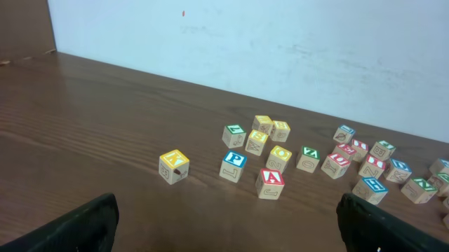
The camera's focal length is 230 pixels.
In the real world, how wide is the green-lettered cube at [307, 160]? The green-lettered cube at [307, 160] is approximately 3.4 cm in width.
